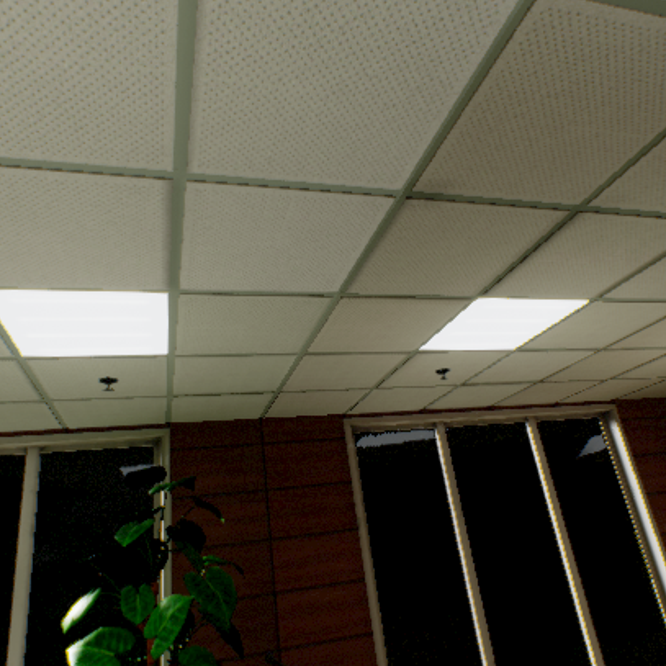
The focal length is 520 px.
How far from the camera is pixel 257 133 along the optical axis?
6.46 ft

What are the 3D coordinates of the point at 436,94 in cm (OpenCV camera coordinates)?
(37, -87, 192)

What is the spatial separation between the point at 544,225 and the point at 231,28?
1961 millimetres

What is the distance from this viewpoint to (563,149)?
7.56 ft

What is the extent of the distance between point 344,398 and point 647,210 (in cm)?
341

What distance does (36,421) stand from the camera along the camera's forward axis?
491 cm

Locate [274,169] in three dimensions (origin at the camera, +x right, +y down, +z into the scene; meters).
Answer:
(-0.25, -0.68, 2.16)

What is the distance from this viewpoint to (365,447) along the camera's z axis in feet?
20.8

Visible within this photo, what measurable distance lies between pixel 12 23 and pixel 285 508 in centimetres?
498

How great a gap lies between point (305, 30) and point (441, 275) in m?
1.89

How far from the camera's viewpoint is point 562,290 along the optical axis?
370cm

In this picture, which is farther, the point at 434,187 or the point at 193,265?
the point at 193,265

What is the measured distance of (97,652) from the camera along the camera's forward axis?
355cm

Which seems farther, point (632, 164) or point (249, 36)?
point (632, 164)

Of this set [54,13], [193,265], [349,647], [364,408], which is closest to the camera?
[54,13]

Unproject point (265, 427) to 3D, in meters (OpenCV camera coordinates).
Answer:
(-0.77, 1.07, 5.89)

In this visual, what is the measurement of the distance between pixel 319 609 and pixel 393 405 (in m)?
2.29

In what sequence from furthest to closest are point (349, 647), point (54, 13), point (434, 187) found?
point (349, 647)
point (434, 187)
point (54, 13)

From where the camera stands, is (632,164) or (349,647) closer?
(632,164)

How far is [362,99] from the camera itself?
1.89 metres

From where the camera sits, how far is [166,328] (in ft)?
11.2

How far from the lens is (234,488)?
5526mm

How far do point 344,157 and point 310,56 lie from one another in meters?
0.51
